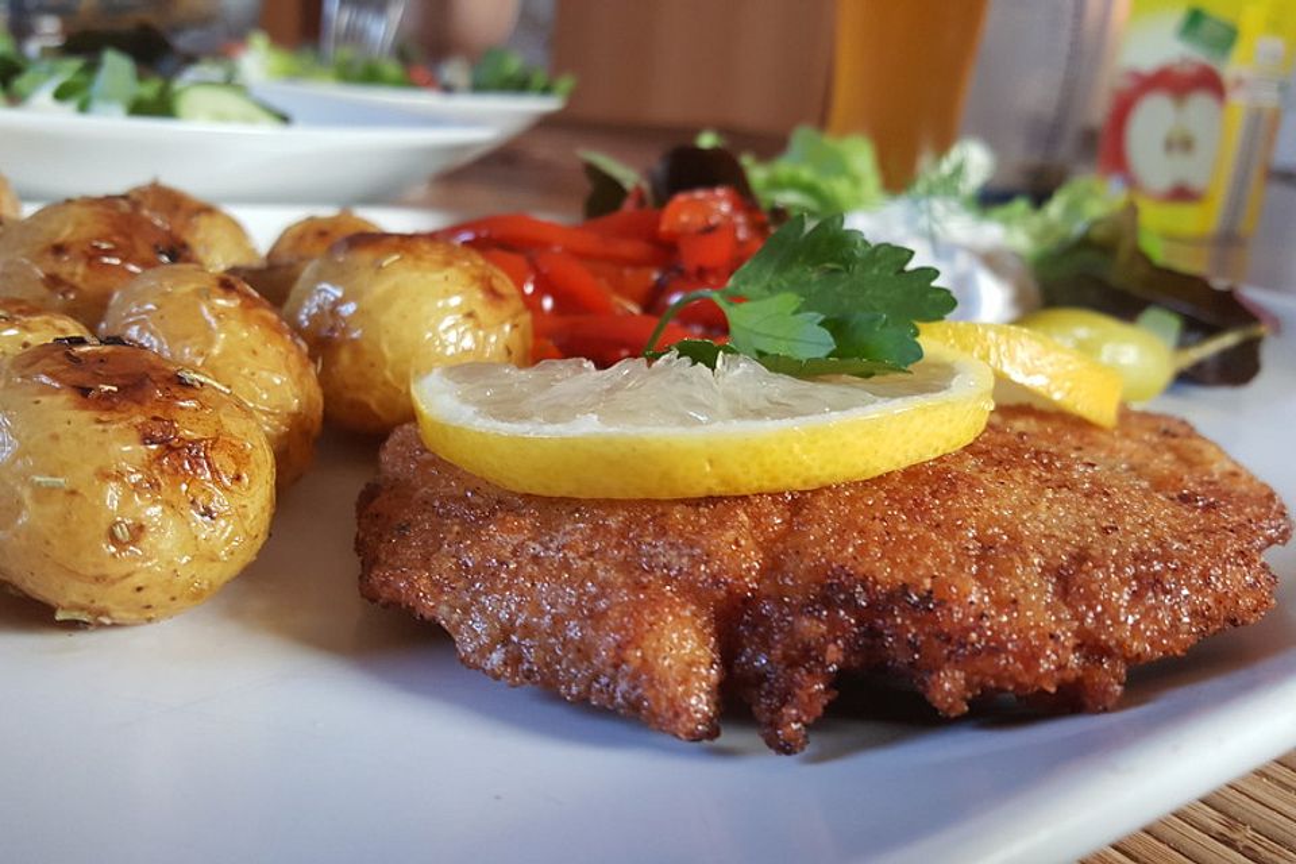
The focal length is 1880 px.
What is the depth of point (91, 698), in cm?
20.3
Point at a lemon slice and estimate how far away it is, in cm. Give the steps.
Position in the image: (693, 425)
Edge pixels: (421, 429), (984, 417)
Size in the image = √((984 − 421)² + (429 − 417)²) = 563 px
True size ≈ 6.5 cm
Distance from the camera = focal length × true size / size in the image = 1880 × 6.5 / 563 = 21.7 cm
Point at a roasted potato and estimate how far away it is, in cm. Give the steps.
Position in the image: (400, 320)
Edge pixels: (308, 342), (519, 296)
Size in the image = √((519 − 308)² + (342 − 296)²) = 216 px
True size ≈ 3.1 cm
Distance from the camera = focal length × true size / size in the image = 1880 × 3.1 / 216 = 27.0 cm
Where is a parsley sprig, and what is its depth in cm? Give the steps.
Position in the image: (820, 305)
Edge pixels: (660, 321), (952, 294)
Size in the image = √((952 − 660)² + (321 − 294)²) = 293 px
True size ≈ 3.8 cm
Distance from the camera = focal length × true size / size in the image = 1880 × 3.8 / 293 = 24.4 cm
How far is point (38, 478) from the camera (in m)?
0.21
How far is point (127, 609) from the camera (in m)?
0.21
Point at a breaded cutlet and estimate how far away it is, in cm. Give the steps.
Position in the image: (836, 577)
Edge pixels: (370, 597), (1288, 536)
Size in the image = √((1288 − 370)² + (597 − 536)²) = 920 px
True size ≈ 10.4 cm
Distance from the camera = focal length × true size / size in the image = 1880 × 10.4 / 920 = 21.3 cm
